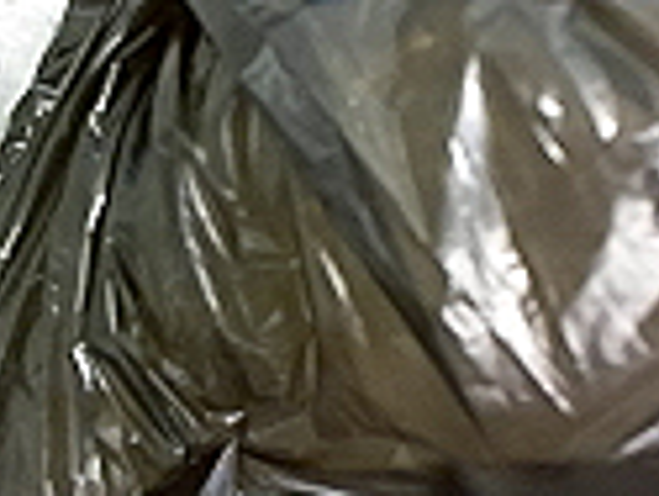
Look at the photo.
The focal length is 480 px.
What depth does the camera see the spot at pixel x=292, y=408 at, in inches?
I'd say 4.8 in.
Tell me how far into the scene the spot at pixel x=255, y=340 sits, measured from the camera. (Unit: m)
Looks like 0.124 m.
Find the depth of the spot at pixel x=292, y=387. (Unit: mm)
122 mm, roughly.
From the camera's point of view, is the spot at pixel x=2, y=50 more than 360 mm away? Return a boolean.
false
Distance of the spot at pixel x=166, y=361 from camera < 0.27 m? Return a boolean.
true
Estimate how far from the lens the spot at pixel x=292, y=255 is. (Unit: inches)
Looks like 4.9 in.
